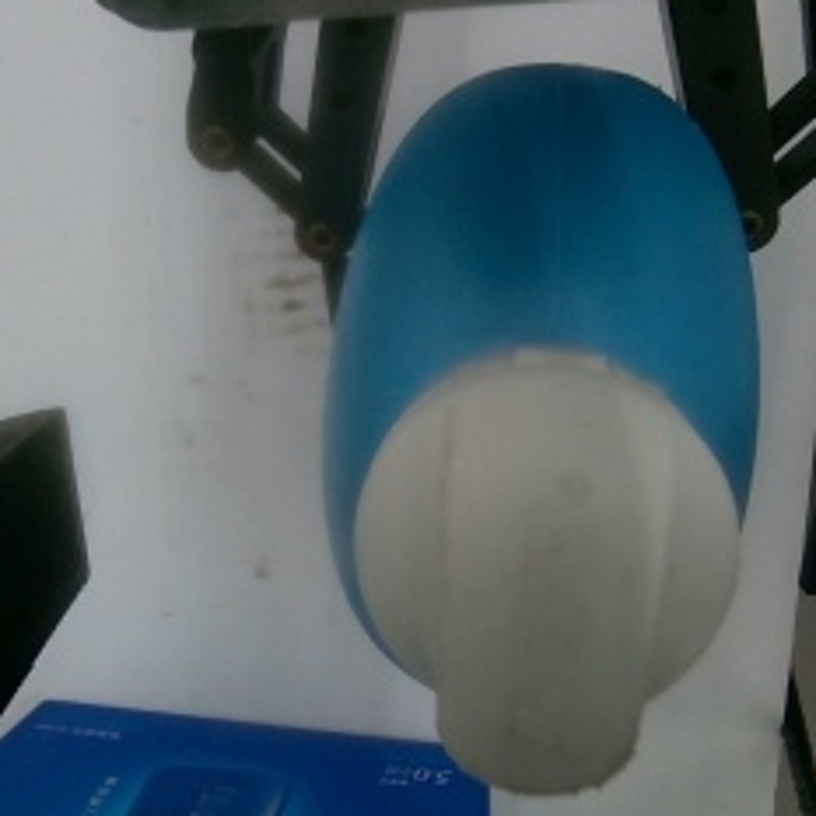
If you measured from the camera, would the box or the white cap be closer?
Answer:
the white cap
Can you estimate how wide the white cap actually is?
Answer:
0.026 m
